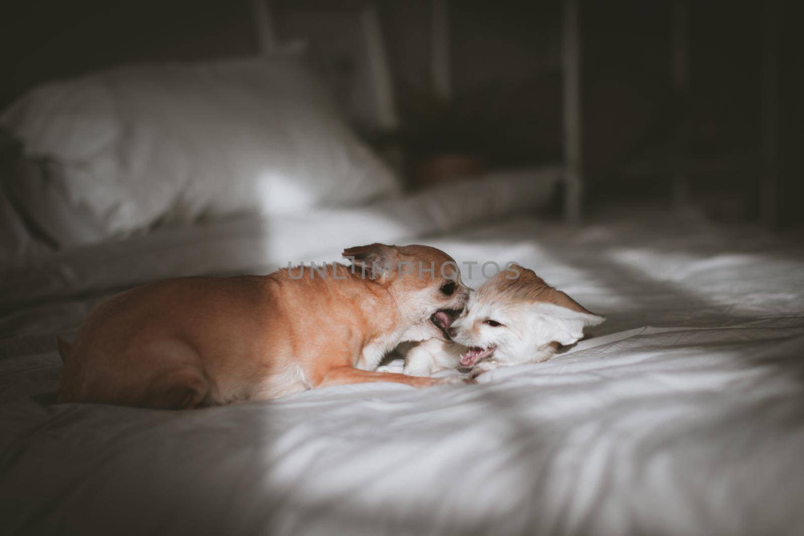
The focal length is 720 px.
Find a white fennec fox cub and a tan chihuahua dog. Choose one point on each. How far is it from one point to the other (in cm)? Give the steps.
White fennec fox cub: pixel (506, 327), depth ≈ 69.8 cm
Tan chihuahua dog: pixel (264, 330), depth ≈ 64.5 cm
Difference across the image ≈ 22.5 cm
Depth difference = 69.8 - 64.5 = 5.3 cm
Total distance = √(difference across the image² + depth difference²) = √(22.5² + 5.3²) = 23.1 cm
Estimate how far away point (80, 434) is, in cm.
50.4
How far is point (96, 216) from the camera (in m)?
0.889
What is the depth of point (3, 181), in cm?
86.7
